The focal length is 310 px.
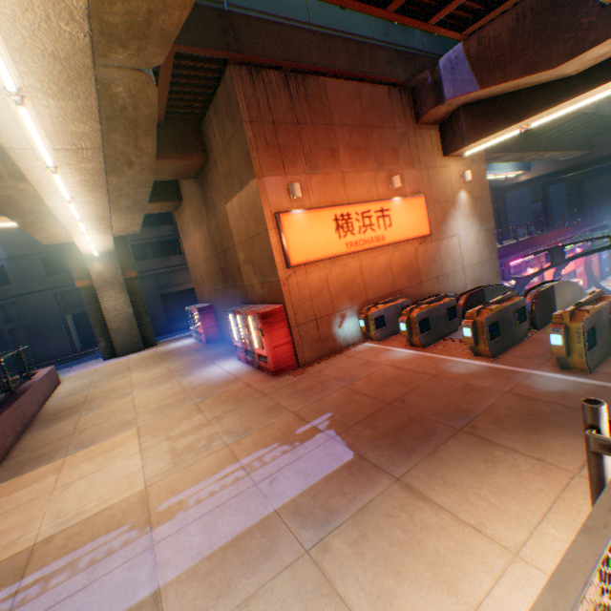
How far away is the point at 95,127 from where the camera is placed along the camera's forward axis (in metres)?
5.26

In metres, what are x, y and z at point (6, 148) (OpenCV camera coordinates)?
(-5.17, -2.71, 5.28)

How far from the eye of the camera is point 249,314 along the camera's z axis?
382 inches

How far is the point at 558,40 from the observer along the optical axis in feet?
27.0

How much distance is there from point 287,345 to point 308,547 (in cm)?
622

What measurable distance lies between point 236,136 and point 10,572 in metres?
10.1

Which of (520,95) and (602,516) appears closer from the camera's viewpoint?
(602,516)

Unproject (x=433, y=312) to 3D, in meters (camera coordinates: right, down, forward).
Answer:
(3.82, 0.21, 9.08)

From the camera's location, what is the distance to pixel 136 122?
24.7ft

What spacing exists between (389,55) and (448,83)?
257 cm

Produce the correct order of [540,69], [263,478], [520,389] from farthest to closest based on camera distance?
[540,69], [520,389], [263,478]

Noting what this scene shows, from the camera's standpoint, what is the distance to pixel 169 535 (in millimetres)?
4141

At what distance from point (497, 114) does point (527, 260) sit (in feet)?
54.3

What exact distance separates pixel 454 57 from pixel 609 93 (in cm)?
470

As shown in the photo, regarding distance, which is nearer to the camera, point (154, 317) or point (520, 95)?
point (520, 95)

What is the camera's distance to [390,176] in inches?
454

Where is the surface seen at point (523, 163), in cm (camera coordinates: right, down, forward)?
(2495, -1621, 3494)

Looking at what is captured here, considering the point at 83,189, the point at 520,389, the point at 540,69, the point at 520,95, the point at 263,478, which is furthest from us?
the point at 520,95

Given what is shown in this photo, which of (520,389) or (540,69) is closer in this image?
(520,389)

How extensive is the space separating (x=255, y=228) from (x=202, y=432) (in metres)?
6.04

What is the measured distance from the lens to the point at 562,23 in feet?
26.5

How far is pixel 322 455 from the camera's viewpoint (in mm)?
5078

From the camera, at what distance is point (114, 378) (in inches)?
535
